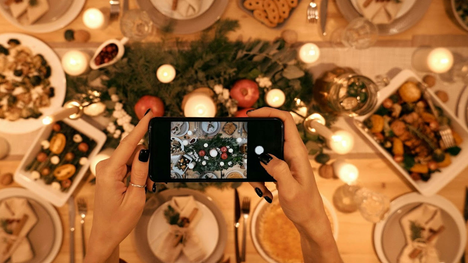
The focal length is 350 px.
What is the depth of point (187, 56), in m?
0.909
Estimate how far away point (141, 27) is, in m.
0.897
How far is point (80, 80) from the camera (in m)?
0.938
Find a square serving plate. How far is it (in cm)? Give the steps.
Position in the image: (457, 125)
Edge pixels: (381, 88), (458, 173)
Size in pixels = sqrt((458 - 381)^2 + (173 - 88)^2) = 115 px
Physical size: about 29.7 cm
Depth = focal length * physical size / size in pixels = 350 * 29.7 / 115 = 90.4 cm
